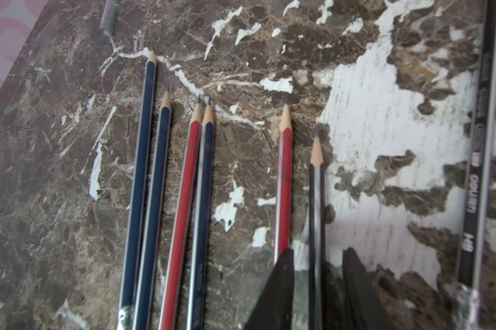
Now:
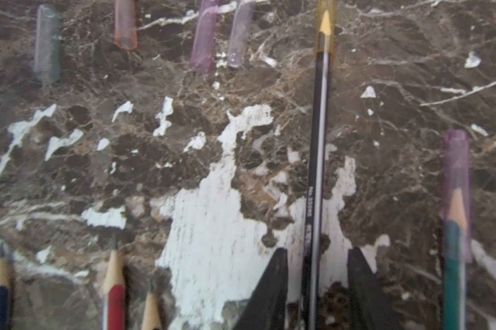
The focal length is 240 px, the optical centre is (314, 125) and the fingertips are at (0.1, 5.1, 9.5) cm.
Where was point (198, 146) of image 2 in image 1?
[355, 30]
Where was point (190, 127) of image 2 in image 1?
[348, 15]
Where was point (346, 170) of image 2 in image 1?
out of view
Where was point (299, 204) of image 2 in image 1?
[461, 77]
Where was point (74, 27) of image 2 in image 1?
out of view
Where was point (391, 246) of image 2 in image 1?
out of view
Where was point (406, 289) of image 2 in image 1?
out of view
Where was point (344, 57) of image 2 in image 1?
out of view
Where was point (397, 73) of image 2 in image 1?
out of view
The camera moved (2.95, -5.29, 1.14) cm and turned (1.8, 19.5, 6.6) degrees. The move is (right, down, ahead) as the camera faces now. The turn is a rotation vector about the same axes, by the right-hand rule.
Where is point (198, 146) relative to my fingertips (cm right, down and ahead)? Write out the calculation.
In image 1: (355, 30)
Lens distortion: small, but non-square pixels can throw off triangulation
Depth ≈ 11.8 cm
Right of the camera = (x - centre x) · depth / focal length = (198 - 314) · 11.8 / 240 = -5.7 cm
Down from the camera = (y - centre y) · depth / focal length = (146 - 125) · 11.8 / 240 = 1.0 cm
Offset = (right, down, depth) - fingertips = (-5.7, 1.0, 11.8) - (0.1, 5.1, 9.5) = (-5.8, -4.1, 2.3) cm
Between the fingers? no
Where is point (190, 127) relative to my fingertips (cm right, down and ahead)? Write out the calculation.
In image 1: (348, 15)
Lens distortion: small
With the camera's turn undone = (348, 15) rotated by (-1.8, -19.5, -6.6) degrees = (253, 24)
Shift in y = 24 - 127 = -103 px
Pixels from centre = 24 - 125 = -101 px
Depth = (focal length · move down - pixels from centre · move ahead) / shift = (240 · (-5.29) - (-101) · 1.14) / (-103) = (-1269.6 - (-115.14)) / (-103) = -1154.46 / (-103) = 11.2 cm
Right of the camera = (x - centre x) · depth / focal length = (190 - 314) · 11.2 / 240 = -5.8 cm
Down from the camera = (y - centre y) · depth / focal length = (127 - 125) · 11.2 / 240 = 0.1 cm
Offset = (right, down, depth) - fingertips = (-5.8, 0.1, 11.2) - (0.1, 5.1, 9.5) = (-5.9, -5.0, 1.7) cm
Between the fingers? no
